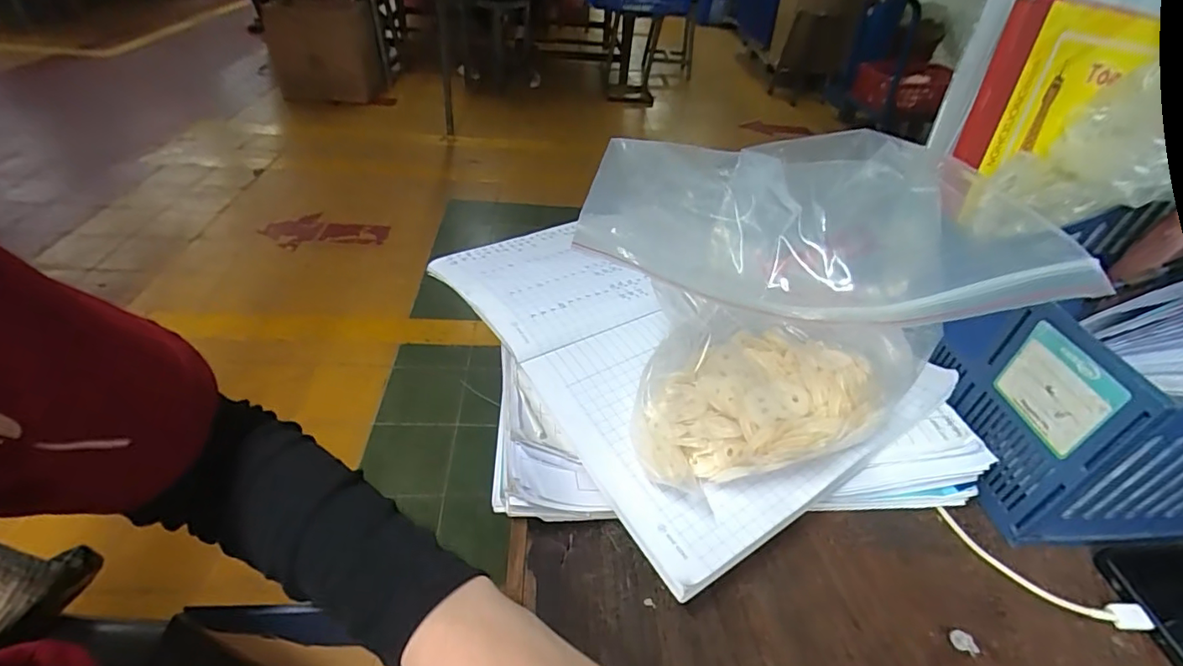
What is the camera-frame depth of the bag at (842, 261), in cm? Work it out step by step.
Edge pixels: (584, 200), (1110, 285)
Actual size parallel to the image plane ≈ 32.6 cm
Size in pixels = √((1110 − 584)² + (285 − 200)²) = 533 px
Focal length ≈ 530 px
Depth = focal length × actual size / size in pixels = 530 × 32.6 / 533 = 32.4 cm
